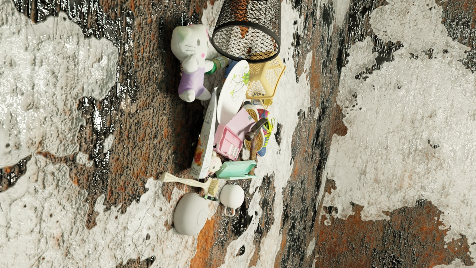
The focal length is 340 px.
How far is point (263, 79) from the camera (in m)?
1.276
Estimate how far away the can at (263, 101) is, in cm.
144.3
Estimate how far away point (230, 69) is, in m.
1.167
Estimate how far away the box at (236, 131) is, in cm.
121.8
